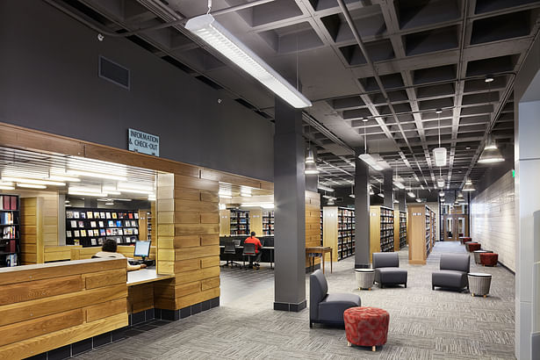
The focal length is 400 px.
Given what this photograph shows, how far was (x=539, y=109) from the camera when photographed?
182 inches

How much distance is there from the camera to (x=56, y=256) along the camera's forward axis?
10125 millimetres

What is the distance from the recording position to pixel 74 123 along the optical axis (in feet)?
15.2

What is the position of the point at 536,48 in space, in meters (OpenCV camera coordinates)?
(2.67, -1.32, 3.98)

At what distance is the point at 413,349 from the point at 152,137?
4.63 metres

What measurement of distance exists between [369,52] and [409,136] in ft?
20.6

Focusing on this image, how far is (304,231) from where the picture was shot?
747 cm

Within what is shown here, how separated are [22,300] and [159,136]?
2.85 meters

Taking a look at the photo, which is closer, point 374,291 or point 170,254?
point 170,254

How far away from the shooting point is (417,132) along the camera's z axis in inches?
458

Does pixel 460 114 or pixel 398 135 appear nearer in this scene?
pixel 460 114

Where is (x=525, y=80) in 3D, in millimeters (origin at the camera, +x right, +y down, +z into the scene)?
(2885, -1125, 4480)

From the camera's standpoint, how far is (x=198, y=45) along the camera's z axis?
18.8 ft

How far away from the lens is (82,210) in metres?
13.1

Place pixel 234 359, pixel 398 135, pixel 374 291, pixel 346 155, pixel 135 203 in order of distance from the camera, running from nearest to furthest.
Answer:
1. pixel 234 359
2. pixel 374 291
3. pixel 398 135
4. pixel 346 155
5. pixel 135 203

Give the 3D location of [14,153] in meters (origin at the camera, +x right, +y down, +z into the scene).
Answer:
(-2.83, -0.30, 4.39)

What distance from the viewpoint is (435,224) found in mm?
28344

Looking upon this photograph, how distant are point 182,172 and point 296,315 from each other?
3111 mm

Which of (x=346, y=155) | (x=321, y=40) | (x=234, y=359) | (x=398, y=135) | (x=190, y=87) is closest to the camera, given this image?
(x=234, y=359)

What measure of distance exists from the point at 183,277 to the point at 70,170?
241 centimetres

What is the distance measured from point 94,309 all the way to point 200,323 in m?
1.83

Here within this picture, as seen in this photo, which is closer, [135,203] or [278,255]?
[278,255]

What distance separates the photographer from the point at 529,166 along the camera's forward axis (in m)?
4.63
